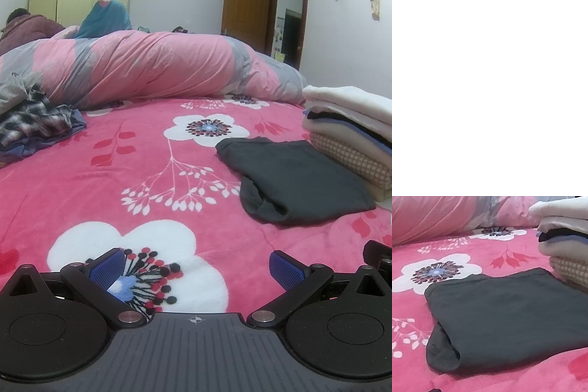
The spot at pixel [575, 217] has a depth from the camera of 41.9 centimeters.
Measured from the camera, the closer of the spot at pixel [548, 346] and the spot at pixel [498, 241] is the spot at pixel [548, 346].
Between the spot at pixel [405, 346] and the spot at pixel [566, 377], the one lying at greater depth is the spot at pixel [405, 346].
